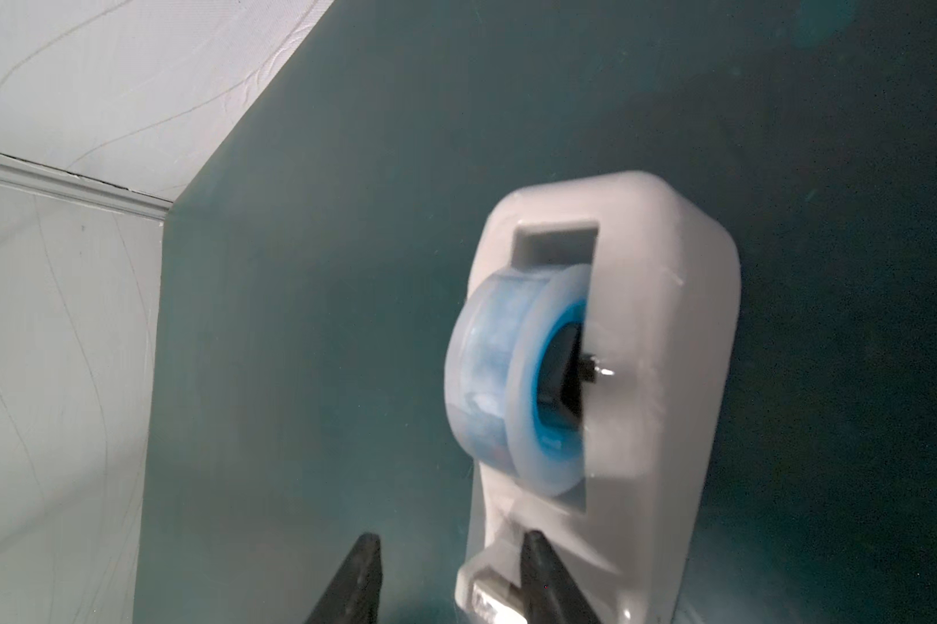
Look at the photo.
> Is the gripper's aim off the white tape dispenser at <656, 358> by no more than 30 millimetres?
No
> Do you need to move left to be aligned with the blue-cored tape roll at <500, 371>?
No
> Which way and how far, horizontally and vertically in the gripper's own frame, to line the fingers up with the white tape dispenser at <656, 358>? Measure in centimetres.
4.4 right, 4.9 up
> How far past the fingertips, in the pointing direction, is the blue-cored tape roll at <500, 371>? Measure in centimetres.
1.0
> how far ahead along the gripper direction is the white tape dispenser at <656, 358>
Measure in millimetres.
7
